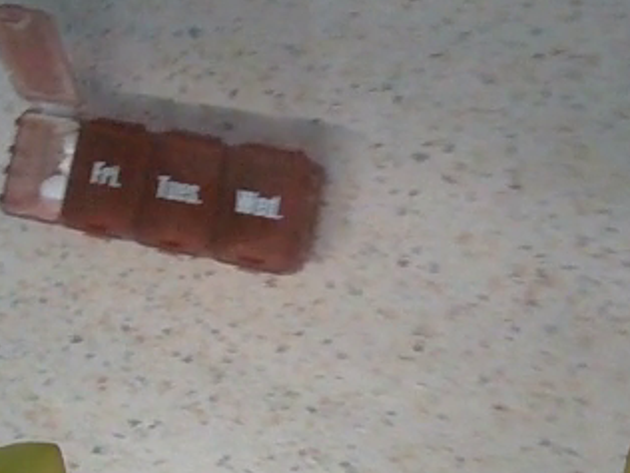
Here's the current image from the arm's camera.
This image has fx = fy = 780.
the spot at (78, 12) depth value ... 30.1 centimetres
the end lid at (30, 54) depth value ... 25.6 centimetres
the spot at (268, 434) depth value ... 26.1 centimetres
